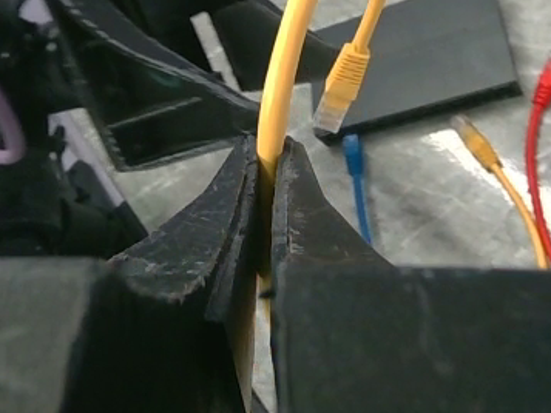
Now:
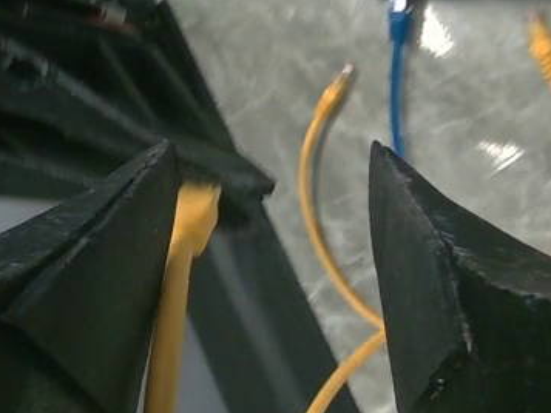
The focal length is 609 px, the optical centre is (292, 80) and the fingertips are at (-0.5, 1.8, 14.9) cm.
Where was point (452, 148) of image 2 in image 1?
[425, 253]
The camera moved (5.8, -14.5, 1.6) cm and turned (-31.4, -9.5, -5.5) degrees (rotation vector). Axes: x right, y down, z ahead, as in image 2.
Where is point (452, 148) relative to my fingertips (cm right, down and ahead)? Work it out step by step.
In image 1: (425, 253)
Lens distortion: small
With the camera's turn undone = (425, 253) rotated by (31.4, 9.5, 5.5) degrees = (535, -72)
Parallax in y = -72 − 148 = -220 px
Pixels from centre = -72 − 80 = -152 px
Depth = (focal length × move down − pixels from centre × move ahead) / parallax = (609 × (-14.5) − (-152) × 1.6) / (-220) = (-8830.5 − (-243.2)) / (-220) = -8587.3 / (-220) = 39.0 cm
Right of the camera = (x − centre x) × depth / focal length = (452 − 292) × 39.0 / 609 = 10.2 cm
Down from the camera = (y − centre y) × depth / focal length = (148 − 80) × 39.0 / 609 = 4.4 cm
Offset = (right, down, depth) − fingertips = (10.2, 4.4, 39.0) − (-0.5, 1.8, 14.9) = (10.7, 2.6, 24.1) cm
Between the fingers? no
